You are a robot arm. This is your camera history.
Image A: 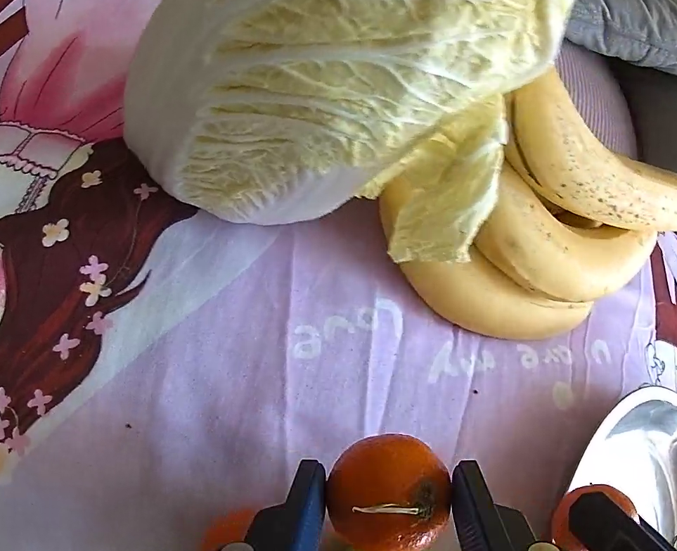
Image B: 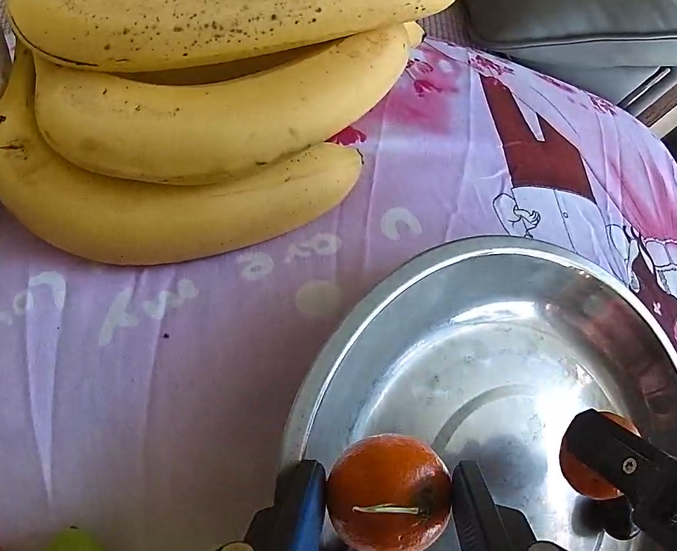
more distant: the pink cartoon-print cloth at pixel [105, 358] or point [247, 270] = point [247, 270]
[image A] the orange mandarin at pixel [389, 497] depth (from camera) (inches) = 3.8
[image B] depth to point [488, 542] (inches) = 2.8
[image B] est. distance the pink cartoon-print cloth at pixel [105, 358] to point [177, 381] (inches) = 1.2
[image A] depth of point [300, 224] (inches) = 7.7
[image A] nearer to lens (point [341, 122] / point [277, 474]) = point [341, 122]
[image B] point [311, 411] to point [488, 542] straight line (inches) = 2.7
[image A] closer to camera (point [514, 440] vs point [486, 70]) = point [486, 70]
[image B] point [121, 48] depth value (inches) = 4.4
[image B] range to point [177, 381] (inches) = 5.8
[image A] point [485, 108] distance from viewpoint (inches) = 4.3
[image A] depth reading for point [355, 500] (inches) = 3.9
